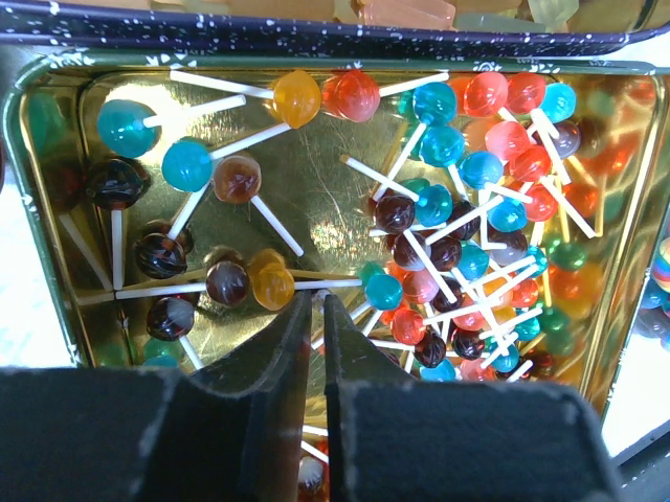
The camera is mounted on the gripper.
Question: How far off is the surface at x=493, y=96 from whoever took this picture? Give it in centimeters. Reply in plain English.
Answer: Roughly 13.6 cm from the viewpoint.

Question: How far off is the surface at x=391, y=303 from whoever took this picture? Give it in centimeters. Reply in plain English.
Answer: Roughly 15.3 cm from the viewpoint.

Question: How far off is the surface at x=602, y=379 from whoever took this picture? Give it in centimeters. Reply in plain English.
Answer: Roughly 15.2 cm from the viewpoint.

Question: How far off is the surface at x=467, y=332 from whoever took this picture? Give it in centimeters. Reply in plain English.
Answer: Roughly 17.1 cm from the viewpoint.

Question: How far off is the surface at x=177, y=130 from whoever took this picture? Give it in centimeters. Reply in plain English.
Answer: Roughly 11.8 cm from the viewpoint.

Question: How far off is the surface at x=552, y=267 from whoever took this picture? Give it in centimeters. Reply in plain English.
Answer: Roughly 17.4 cm from the viewpoint.

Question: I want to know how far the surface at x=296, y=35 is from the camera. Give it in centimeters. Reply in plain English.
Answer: Depth: 7.7 cm.

